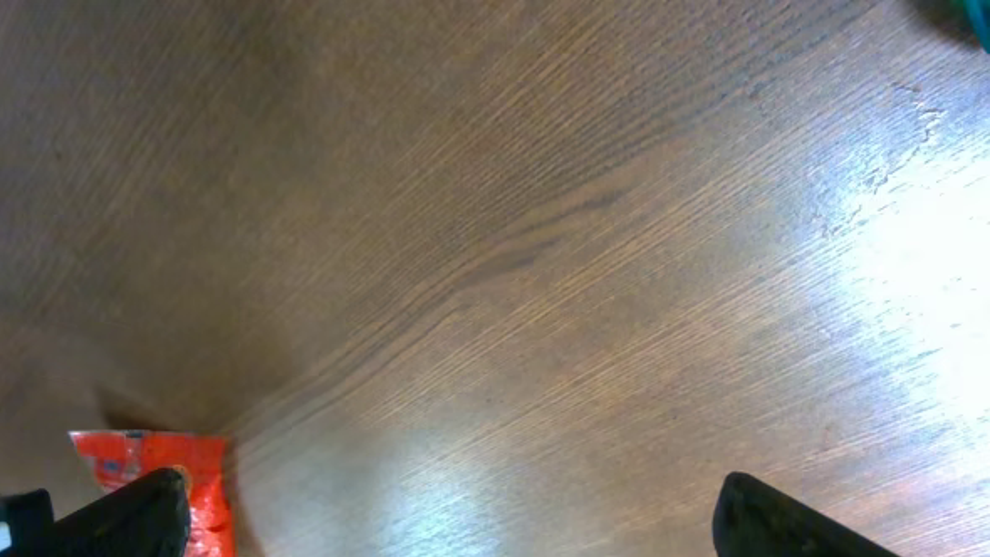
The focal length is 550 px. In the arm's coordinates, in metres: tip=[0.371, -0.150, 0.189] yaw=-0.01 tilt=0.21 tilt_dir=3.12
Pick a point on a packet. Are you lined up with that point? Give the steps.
Packet: pixel (126, 453)
Spot straight below the gripper: (535, 209)
Offset right in the picture: about -0.290 m
Offset up in the picture: about -0.204 m
Picture right, in the arm's axes = (cos(yaw), sin(yaw)) = (cos(-0.01), sin(-0.01)) = (1.000, -0.010)
Picture up, in the arm's axes = (-sin(yaw), cos(yaw)) = (0.010, 1.000)
Move = offset right * picture right + offset up * picture up = -0.290 * (1.000, -0.010) + (-0.204) * (0.010, 1.000) = (-0.292, -0.201) m
Target = tip + move = (0.371, -0.150) + (-0.292, -0.201) = (0.079, -0.351) m
Distance to move = sqrt((-0.292)^2 + (-0.201)^2) = 0.354 m
Lined up (within 0.02 m)? 0.354 >= 0.02, so no
